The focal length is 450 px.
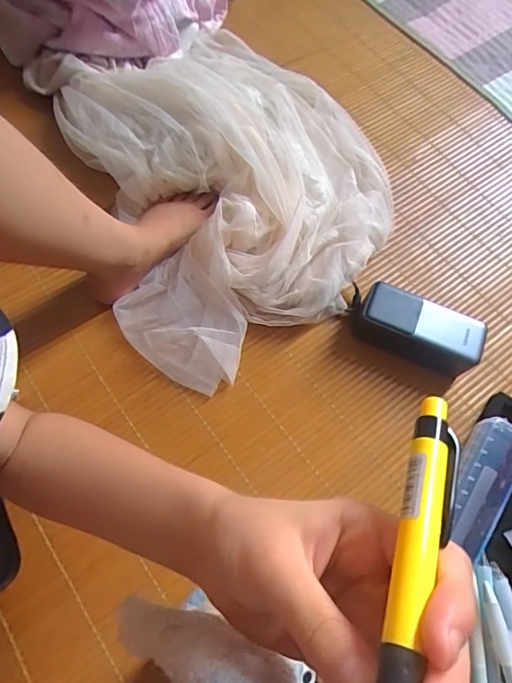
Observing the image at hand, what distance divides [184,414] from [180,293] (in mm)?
131

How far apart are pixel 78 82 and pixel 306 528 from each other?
648 millimetres

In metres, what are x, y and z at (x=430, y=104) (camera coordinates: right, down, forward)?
(0.249, -0.339, 0.641)

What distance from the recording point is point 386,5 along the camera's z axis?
2.646ft

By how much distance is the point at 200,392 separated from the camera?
471mm

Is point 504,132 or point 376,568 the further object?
point 504,132

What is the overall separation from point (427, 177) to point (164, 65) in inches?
14.88

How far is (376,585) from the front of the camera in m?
0.150

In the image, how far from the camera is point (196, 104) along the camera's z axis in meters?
0.527

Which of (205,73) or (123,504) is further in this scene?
(205,73)

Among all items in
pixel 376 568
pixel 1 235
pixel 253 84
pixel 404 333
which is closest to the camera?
pixel 376 568

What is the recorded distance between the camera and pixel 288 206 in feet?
1.672

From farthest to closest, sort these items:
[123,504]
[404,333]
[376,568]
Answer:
[404,333] > [123,504] > [376,568]

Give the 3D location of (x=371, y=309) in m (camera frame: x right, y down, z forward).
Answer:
(0.119, -0.033, 0.462)

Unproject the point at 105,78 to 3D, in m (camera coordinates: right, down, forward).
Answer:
(-0.193, -0.337, 0.572)

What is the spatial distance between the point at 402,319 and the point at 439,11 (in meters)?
0.553

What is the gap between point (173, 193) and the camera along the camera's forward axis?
56.0 cm

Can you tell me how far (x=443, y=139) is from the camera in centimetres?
63.0

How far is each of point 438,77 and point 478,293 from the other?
0.357 m

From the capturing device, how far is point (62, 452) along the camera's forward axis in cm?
25.2

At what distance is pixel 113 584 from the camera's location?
395mm

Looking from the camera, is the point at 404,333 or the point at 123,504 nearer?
the point at 123,504

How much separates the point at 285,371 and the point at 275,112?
1.110 feet
